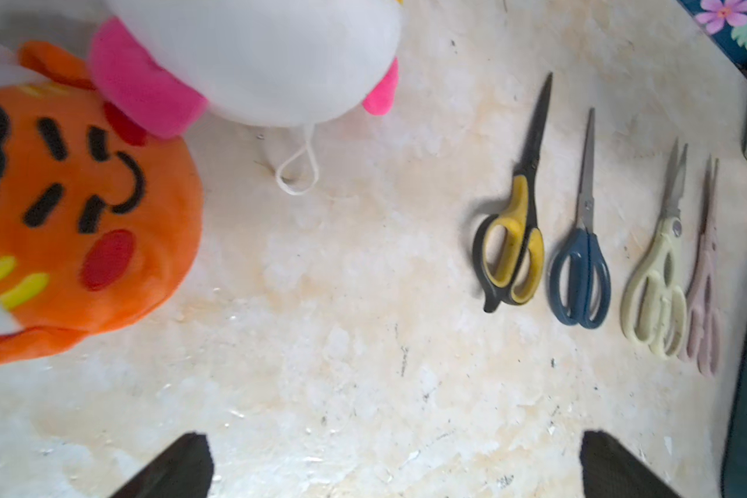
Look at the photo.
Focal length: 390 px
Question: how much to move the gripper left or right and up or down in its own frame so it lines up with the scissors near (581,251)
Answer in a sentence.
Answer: The in-plane displacement from the gripper axis to the scissors near (581,251) amounts to 13.9 centimetres right and 6.2 centimetres down.

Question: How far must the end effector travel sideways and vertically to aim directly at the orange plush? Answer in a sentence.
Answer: The sideways and vertical offset from the gripper's axis to the orange plush is 9.9 centimetres left and 4.3 centimetres up.

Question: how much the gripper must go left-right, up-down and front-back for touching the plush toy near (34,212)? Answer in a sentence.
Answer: The hand-frame displacement from the fingertips to the plush toy near (34,212) is 10.8 centimetres left, 4.1 centimetres up and 4.2 centimetres forward.

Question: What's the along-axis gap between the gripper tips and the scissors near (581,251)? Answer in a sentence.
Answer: Depth-wise, along the approach, the scissors near (581,251) lie in front of the fingers by 20.1 centimetres.

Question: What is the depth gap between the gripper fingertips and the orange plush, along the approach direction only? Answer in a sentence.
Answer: Only counting the approach direction, the orange plush is forward of the fingertip plane by 5.0 centimetres.

